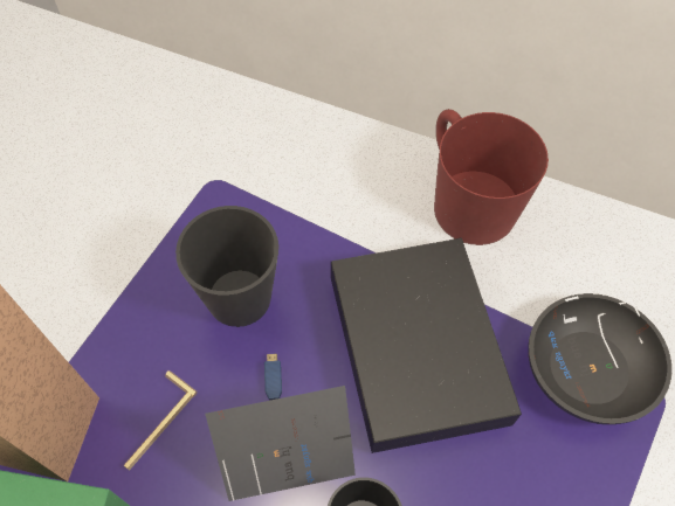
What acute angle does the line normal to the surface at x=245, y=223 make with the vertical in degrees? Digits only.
82
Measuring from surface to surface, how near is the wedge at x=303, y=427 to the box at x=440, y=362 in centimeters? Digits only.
1.5
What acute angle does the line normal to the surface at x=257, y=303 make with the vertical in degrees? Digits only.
82
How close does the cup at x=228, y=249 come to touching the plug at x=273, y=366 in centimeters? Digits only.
3.1
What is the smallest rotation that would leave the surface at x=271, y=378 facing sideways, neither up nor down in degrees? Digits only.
88
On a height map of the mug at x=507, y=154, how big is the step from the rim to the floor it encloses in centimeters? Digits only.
7.2
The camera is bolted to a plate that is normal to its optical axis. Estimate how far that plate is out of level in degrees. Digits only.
30
